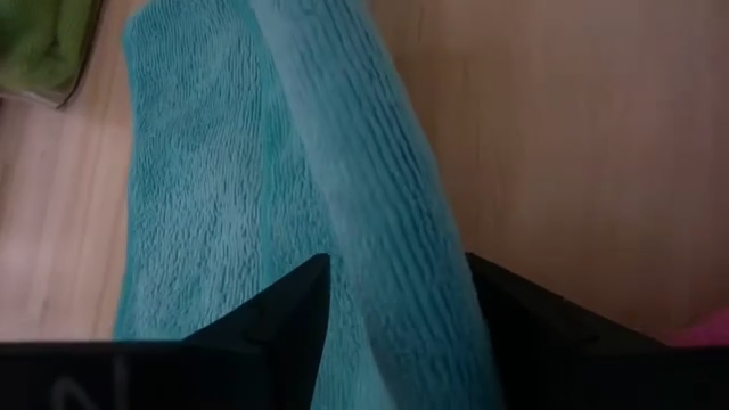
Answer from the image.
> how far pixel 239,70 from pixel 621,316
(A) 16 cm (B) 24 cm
A
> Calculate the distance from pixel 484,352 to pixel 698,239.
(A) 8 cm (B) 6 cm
B
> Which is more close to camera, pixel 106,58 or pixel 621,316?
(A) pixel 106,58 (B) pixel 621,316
B
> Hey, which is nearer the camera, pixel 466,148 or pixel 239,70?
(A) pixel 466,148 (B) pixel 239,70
A
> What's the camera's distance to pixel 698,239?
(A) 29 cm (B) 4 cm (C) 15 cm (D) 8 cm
D
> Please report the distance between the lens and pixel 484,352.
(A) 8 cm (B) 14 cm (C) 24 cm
A
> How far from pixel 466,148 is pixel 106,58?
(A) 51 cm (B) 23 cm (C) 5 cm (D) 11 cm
B
